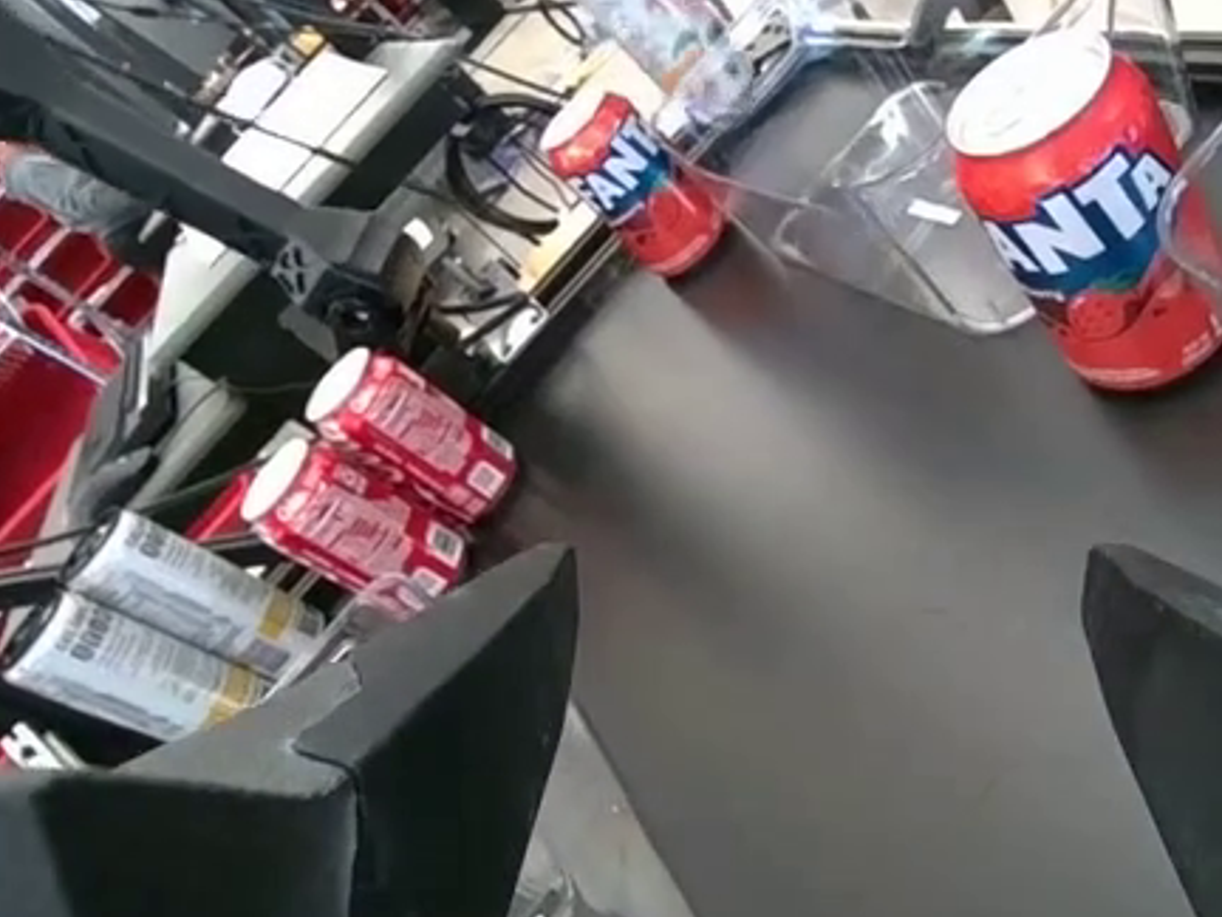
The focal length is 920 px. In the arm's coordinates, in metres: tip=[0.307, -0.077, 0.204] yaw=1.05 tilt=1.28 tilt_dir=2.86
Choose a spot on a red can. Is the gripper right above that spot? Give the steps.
Red can: at (1087, 185)
Where the gripper would land: below the picture
Error right in the picture ≈ 0.047 m
Error up in the picture ≈ 0.189 m
Picture right, in the arm's axes = (cos(yaw), sin(yaw)) = (cos(1.05), sin(1.05)) = (0.498, 0.867)
Picture up, in the arm's axes = (-sin(yaw), cos(yaw)) = (-0.867, 0.498)
Move = error right × picture right + error up × picture up = 0.047 × (0.498, 0.867) + 0.189 × (-0.867, 0.498) = (-0.140, 0.135) m
Target = tip + move = (0.307, -0.077) + (-0.140, 0.135) = (0.167, 0.058) m
Distance to move = √((-0.140)² + 0.135²) = 0.194 m
Lined up (within 0.02 m)? 0.194 ≥ 0.02, so no
